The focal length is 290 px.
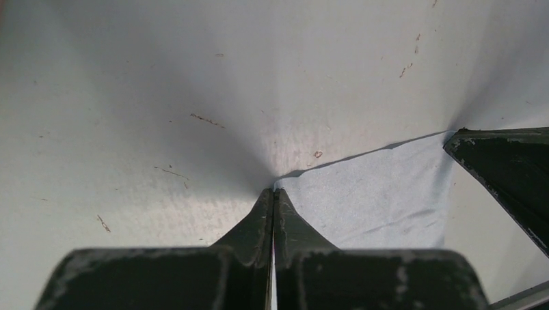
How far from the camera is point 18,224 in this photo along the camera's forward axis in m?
0.120

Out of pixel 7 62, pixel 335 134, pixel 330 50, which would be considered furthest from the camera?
pixel 335 134

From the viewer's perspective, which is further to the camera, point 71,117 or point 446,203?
point 446,203

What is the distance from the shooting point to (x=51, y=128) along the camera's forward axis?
107 millimetres

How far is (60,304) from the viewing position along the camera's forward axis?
0.030m

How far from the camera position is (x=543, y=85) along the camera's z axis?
6.88 inches

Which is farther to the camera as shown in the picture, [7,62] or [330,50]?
[330,50]

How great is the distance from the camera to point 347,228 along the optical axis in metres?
0.183

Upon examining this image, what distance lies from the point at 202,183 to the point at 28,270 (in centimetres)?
8.7

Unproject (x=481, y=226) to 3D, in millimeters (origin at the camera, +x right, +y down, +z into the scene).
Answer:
(168, 58, 233)

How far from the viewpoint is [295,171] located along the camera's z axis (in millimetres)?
149

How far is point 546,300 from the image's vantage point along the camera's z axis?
36.1cm

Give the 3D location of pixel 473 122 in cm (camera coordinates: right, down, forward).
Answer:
(11.8, -1.9, 17.2)

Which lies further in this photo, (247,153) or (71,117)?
(247,153)

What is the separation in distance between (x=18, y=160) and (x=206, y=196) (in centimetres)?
7.2

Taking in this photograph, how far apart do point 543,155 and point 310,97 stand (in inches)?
4.35

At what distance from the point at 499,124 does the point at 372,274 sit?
0.200 m

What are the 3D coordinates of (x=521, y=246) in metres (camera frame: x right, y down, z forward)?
(0.236, 0.088, 0.275)

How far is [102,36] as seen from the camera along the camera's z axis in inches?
3.88

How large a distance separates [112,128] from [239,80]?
53mm

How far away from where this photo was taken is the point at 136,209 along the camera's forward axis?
13.3cm

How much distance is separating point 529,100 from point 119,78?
0.224m

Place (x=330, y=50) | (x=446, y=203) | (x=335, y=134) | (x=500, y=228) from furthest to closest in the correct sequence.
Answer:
(x=500, y=228), (x=446, y=203), (x=335, y=134), (x=330, y=50)
